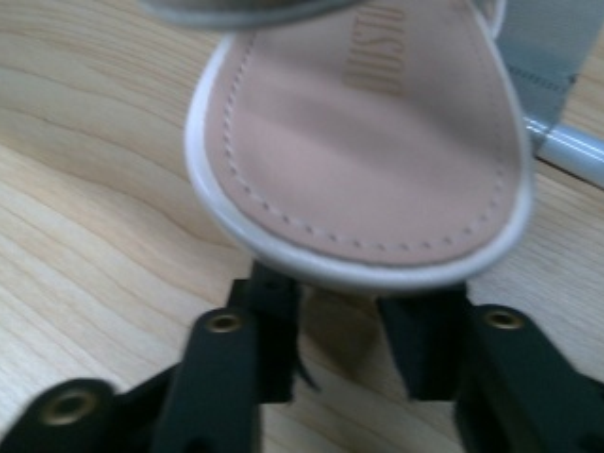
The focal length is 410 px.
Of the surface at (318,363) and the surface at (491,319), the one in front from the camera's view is the surface at (491,319).
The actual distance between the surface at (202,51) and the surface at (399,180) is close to 4 inches.
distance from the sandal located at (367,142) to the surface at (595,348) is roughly 3 inches
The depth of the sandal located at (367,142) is 3 inches.
